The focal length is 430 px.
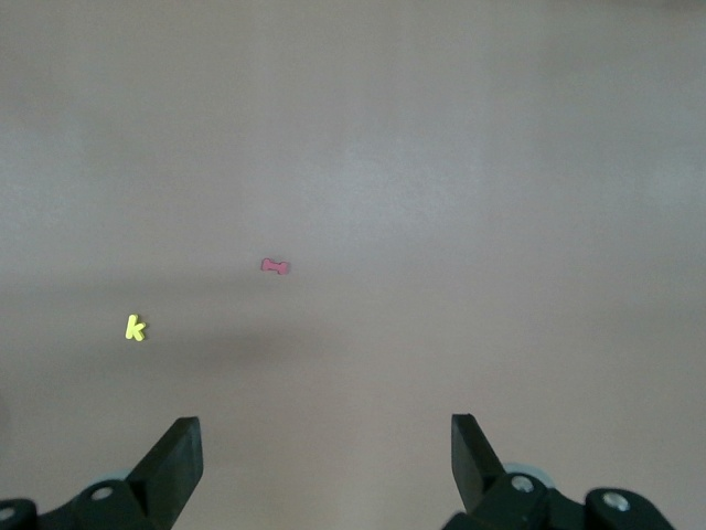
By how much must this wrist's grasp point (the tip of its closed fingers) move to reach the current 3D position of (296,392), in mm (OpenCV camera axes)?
(-75, 121, 450)

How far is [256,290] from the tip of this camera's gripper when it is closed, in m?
0.45

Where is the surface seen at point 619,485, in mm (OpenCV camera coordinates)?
(424, 351, 680)

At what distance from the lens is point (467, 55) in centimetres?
59.0

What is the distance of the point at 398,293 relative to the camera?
0.61 meters

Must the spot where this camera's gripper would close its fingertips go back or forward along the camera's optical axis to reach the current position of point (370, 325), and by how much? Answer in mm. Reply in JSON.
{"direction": "forward", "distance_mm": 451}

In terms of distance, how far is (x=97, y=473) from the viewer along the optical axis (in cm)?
59.8

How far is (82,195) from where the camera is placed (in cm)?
56.1

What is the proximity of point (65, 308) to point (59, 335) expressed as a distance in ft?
0.12

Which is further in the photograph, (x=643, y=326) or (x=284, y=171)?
(x=643, y=326)

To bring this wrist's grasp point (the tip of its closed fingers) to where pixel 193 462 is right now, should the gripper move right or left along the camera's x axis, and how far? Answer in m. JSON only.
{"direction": "left", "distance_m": 0.044}

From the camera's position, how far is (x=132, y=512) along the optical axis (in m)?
0.10

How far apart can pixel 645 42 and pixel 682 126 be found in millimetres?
134

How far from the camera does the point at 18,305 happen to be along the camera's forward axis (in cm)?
56.6

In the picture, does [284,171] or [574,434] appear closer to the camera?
[284,171]

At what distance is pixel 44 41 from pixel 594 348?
0.87 metres

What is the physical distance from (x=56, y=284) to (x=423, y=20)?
61.2cm

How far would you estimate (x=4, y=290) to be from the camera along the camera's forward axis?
0.56 meters

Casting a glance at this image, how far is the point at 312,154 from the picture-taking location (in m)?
0.58

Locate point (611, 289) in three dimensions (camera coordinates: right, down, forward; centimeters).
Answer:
(39.0, 3.5, 64.5)

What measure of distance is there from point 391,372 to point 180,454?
1.688 ft

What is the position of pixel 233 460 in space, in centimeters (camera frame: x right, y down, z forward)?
(-17.7, 28.1, 61.5)

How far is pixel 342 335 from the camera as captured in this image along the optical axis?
61.3 cm

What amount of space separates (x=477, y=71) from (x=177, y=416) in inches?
25.36
